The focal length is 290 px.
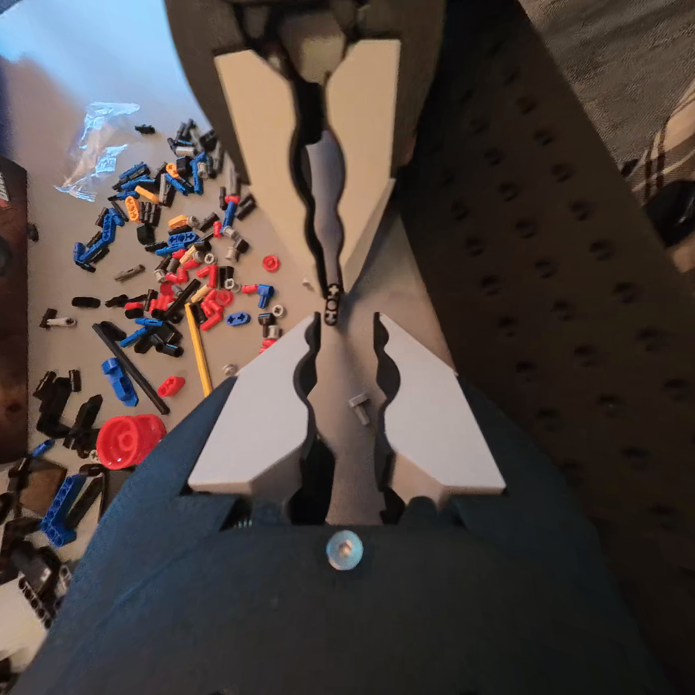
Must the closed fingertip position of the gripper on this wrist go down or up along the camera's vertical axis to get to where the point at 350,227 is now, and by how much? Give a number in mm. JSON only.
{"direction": "up", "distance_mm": 39}

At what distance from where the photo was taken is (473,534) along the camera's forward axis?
54mm

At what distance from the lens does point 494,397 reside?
13.3 centimetres

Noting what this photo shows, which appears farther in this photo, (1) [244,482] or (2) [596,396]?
(2) [596,396]

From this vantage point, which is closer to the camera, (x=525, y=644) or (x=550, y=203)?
(x=525, y=644)

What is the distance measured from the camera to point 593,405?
12.2cm

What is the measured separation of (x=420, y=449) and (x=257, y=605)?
0.044 meters

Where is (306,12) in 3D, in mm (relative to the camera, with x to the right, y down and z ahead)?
(-14, -115, 100)

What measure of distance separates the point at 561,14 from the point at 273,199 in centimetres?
145.6

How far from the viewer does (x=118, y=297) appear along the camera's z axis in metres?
0.212

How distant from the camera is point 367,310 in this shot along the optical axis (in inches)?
6.77

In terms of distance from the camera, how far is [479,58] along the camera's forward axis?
16.0cm

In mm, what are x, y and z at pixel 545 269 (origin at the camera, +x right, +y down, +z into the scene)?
(92, -36, 135)

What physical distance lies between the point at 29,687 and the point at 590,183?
22.1 centimetres

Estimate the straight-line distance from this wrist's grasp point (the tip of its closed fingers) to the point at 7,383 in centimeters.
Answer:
25.9

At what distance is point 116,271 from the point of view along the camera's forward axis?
22.3 cm

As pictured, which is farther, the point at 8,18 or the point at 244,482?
the point at 8,18

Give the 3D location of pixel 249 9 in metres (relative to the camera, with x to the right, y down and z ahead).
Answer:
(-0.032, -0.110, 0.095)

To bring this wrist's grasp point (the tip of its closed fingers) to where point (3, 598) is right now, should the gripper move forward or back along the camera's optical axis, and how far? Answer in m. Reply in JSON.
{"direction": "forward", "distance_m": 0.045}

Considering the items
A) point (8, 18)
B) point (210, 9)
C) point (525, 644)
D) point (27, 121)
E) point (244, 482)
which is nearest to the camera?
point (525, 644)

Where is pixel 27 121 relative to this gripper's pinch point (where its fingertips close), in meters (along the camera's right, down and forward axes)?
(-0.309, -0.203, 0.130)

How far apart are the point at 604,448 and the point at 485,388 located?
1.93 inches

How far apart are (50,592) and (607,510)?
12.39 inches

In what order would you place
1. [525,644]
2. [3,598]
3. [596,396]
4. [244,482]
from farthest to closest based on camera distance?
[3,598] → [596,396] → [244,482] → [525,644]

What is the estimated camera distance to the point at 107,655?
0.128 ft

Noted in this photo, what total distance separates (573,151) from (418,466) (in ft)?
0.560

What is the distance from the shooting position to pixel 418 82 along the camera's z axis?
0.101 meters
